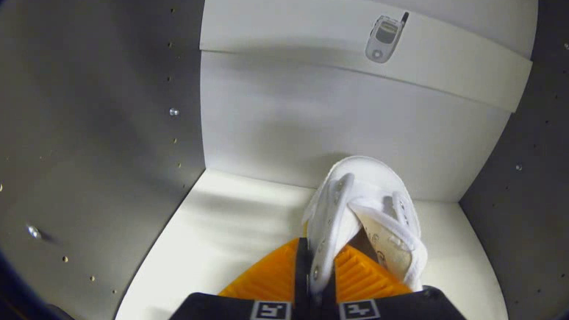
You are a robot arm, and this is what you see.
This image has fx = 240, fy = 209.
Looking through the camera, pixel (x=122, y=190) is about 14.1 centimetres away.
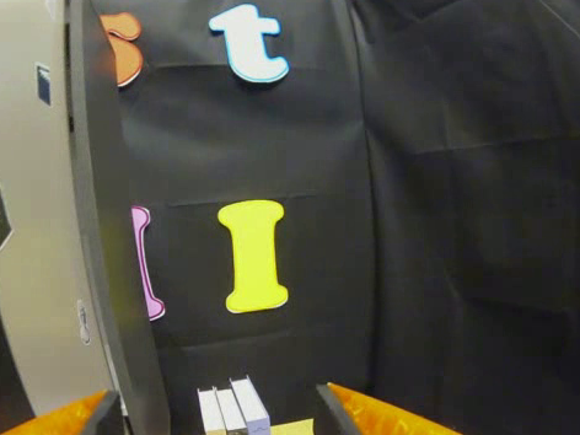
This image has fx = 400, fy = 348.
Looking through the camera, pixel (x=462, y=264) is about 87.2 centimetres away.
